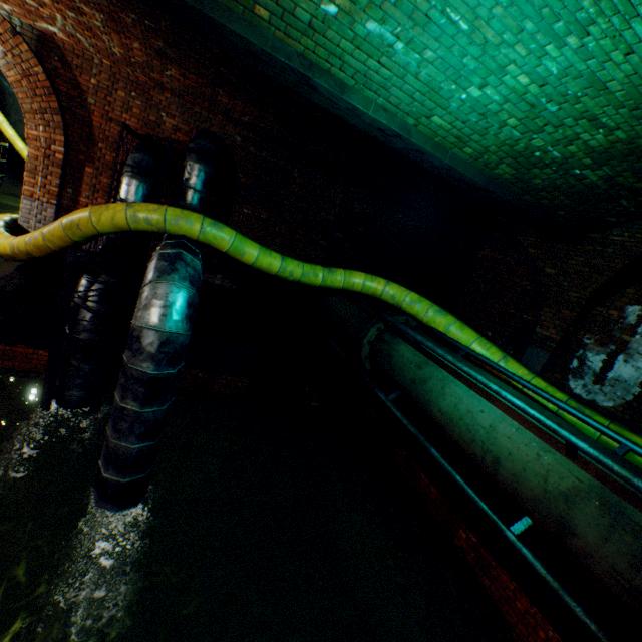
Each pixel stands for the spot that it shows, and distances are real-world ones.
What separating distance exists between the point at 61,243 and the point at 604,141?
7.06 metres

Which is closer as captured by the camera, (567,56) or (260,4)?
(567,56)

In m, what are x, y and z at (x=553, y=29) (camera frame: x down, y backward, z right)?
(-2.12, -2.34, 1.69)

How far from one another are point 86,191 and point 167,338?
5690 millimetres

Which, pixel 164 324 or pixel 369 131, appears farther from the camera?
pixel 369 131

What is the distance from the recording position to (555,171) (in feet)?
13.4

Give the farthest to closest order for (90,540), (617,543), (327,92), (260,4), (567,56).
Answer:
(90,540) → (327,92) → (260,4) → (567,56) → (617,543)

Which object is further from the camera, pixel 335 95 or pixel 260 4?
pixel 335 95

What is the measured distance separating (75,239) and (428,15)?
5.17 meters

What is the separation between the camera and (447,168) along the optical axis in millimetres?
4477

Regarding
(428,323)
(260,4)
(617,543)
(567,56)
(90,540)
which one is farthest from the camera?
(428,323)

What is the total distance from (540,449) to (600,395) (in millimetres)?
4412

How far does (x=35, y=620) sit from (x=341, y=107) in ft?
31.4

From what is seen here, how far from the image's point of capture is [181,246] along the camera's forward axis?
13.4 ft

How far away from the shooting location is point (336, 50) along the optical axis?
10.3ft

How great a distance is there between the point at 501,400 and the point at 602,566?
1482mm

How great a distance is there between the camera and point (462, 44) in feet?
8.86

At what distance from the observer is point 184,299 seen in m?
3.66

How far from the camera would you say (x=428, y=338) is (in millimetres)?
4977

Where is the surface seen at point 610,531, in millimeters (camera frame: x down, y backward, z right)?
(1565, -2391, 2155)

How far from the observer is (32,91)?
6.06 metres

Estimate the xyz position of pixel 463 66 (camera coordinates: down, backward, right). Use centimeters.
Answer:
(-231, -292, 130)

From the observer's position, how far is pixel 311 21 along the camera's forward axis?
2.88 metres
